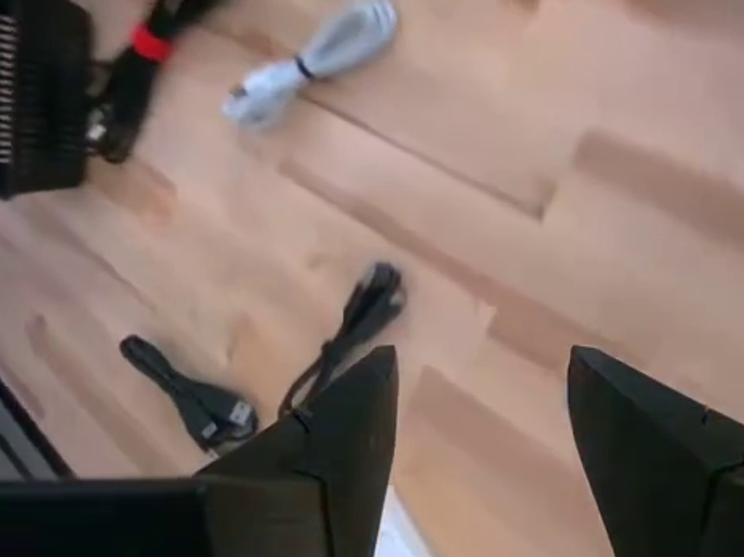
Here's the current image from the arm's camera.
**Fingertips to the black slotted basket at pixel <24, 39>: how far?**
approximately 43.3 centimetres

